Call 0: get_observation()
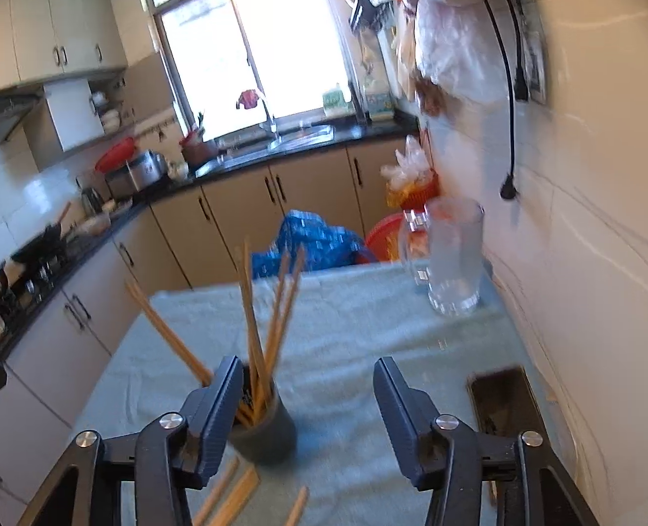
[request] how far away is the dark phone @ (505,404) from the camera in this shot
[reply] Roughly 0.27m.
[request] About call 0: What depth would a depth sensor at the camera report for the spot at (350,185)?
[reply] The depth is 1.38m.
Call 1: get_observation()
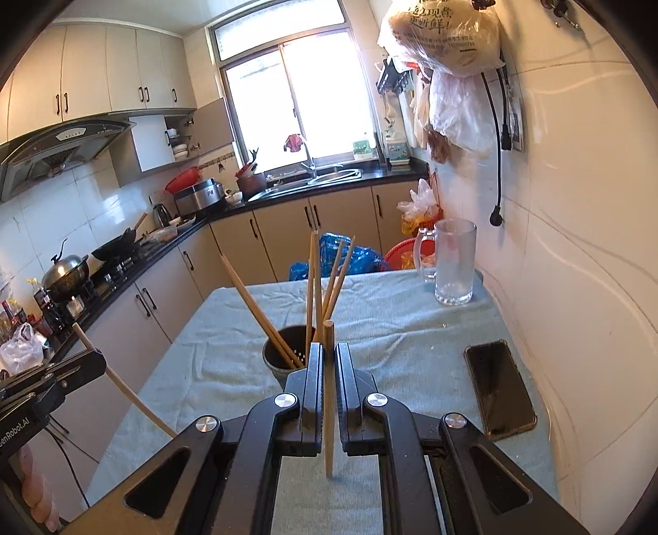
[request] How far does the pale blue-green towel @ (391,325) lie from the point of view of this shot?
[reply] I'd estimate 0.44m.
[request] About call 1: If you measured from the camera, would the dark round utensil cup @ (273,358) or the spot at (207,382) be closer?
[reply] The dark round utensil cup @ (273,358).
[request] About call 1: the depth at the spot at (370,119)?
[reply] Its depth is about 1.61m.
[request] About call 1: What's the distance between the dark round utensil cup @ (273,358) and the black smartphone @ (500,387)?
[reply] Roughly 0.32m.
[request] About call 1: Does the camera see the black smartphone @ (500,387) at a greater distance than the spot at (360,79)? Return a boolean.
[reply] False
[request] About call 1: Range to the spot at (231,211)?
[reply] The camera is 1.51m from the spot at (231,211).
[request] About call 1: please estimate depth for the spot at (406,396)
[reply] 0.31m, roughly.
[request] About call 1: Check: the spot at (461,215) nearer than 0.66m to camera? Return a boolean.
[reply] False
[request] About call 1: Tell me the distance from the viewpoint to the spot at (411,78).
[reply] Close to 0.84m.
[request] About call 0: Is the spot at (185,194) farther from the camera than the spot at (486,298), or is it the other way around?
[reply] The spot at (185,194) lies farther out.
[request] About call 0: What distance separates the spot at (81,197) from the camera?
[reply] Estimated at 1.42m.
